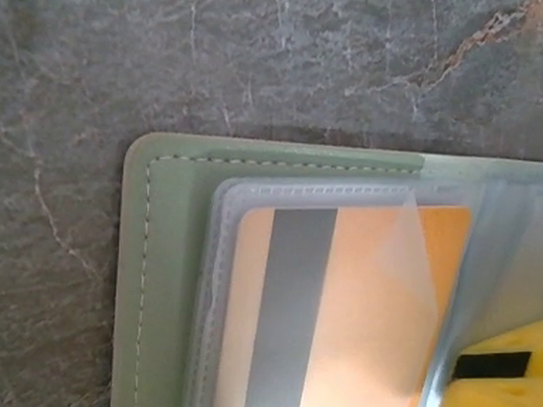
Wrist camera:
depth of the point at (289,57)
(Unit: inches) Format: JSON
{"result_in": 3.7}
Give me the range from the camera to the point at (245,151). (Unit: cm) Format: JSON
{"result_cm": 9.3}
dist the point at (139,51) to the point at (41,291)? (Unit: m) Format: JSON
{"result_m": 0.039}
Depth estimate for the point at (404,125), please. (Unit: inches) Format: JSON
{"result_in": 4.4}
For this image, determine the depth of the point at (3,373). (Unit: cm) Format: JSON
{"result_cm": 8.3}
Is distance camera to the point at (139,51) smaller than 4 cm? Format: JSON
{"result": false}
